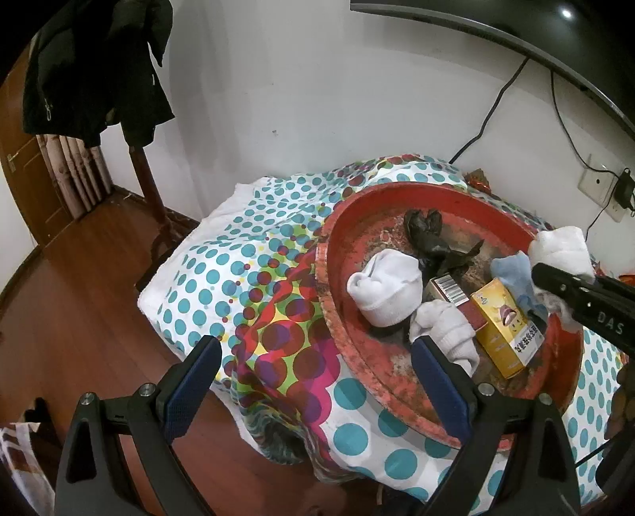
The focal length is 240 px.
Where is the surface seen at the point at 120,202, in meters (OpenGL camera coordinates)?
(-1.664, 0.571, -1.517)

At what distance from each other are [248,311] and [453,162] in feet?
1.57

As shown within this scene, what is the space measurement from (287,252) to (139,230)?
4.543 feet

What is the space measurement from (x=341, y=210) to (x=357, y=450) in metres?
0.21

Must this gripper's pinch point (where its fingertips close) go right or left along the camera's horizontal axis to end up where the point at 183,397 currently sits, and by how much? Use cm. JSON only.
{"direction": "left", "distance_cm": 4.6}

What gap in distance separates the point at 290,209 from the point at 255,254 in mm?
199

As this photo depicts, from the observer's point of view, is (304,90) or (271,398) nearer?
(271,398)

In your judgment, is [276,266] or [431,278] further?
[276,266]

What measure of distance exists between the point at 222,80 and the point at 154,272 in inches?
22.26

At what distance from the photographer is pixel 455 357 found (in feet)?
0.46

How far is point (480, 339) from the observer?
0.18 metres

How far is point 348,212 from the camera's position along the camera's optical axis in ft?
0.83

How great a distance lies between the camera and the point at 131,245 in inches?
45.23

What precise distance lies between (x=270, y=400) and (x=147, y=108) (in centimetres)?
70.3

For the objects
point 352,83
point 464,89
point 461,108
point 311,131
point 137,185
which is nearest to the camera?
point 464,89

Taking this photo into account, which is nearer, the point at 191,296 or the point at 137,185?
the point at 191,296

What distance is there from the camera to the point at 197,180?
2.922ft

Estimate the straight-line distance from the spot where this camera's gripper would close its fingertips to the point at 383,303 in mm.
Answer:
63

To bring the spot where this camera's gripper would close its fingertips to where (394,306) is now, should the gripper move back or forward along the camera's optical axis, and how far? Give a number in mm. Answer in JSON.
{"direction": "forward", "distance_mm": 40}

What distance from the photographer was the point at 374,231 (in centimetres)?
28.1

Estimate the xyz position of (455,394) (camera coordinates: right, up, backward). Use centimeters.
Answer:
(4.6, -4.2, -6.4)

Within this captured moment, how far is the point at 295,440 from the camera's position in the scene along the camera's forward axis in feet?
1.57

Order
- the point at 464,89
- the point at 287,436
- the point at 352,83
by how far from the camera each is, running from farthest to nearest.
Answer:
the point at 287,436 → the point at 352,83 → the point at 464,89

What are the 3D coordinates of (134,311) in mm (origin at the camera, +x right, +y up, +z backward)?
(-825, -190, -875)

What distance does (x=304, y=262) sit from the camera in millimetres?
256

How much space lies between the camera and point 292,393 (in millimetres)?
162

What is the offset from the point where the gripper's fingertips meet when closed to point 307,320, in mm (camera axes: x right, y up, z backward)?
(-7, -8, -71)
